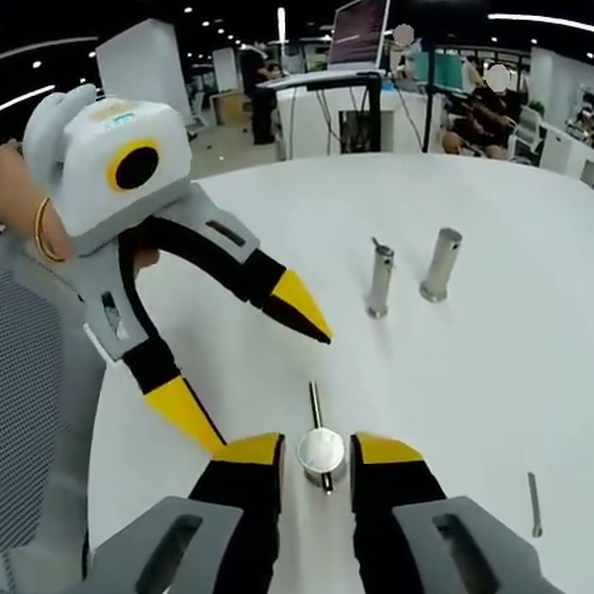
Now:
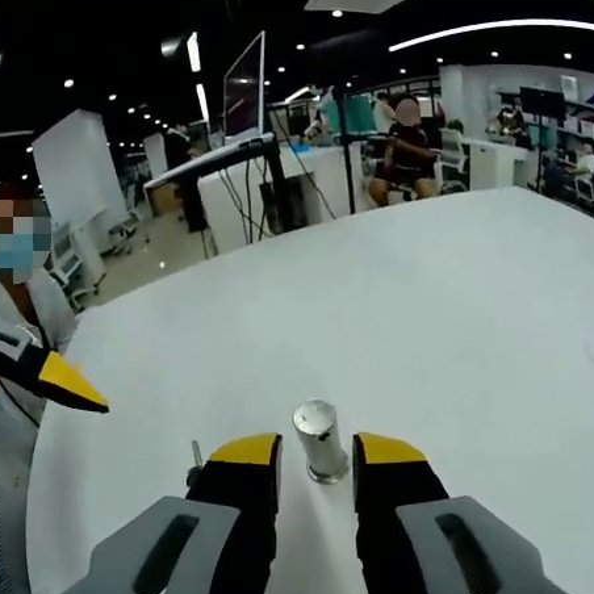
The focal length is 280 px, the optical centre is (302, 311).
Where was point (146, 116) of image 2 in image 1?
[220, 30]
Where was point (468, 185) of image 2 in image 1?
[537, 166]
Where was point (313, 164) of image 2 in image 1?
[394, 105]
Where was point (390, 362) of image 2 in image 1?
[472, 250]
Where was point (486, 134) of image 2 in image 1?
[565, 126]
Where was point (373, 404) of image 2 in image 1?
[462, 268]
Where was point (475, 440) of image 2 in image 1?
[523, 310]
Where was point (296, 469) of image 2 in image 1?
[413, 293]
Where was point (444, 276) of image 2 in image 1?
[510, 215]
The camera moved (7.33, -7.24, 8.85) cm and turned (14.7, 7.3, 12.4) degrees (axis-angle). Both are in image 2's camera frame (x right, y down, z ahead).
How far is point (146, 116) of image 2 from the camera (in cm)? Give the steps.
Same point in image 1: (220, 30)
Lens distortion: too large to triangulate
Depth ≈ 348.3 cm
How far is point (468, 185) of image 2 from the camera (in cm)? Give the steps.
Same point in image 1: (537, 166)
Lens distortion: too large to triangulate
Depth ≈ 271.5 cm
